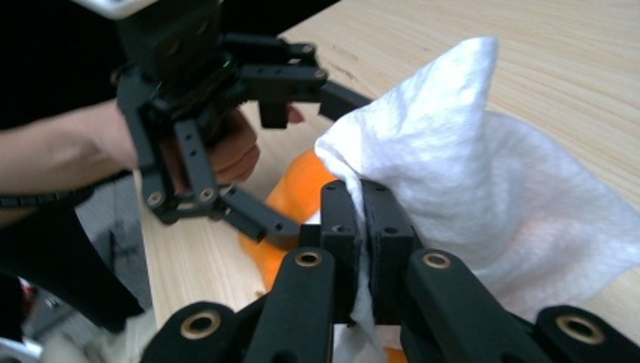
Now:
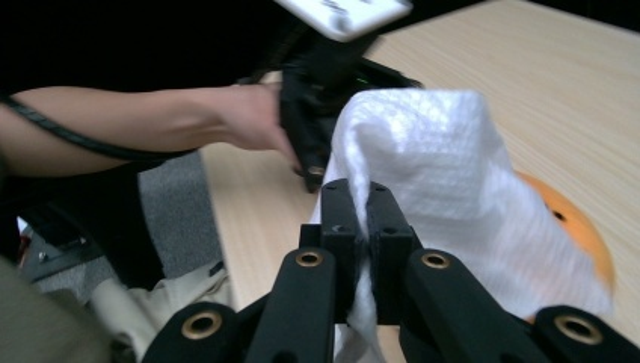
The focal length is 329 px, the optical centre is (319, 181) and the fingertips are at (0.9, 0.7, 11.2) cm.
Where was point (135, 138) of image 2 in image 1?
[20, 183]
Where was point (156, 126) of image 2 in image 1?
[38, 165]
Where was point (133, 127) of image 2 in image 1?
[13, 171]
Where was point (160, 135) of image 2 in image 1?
[48, 174]
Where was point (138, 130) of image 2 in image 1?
[20, 174]
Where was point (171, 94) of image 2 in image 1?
[44, 125]
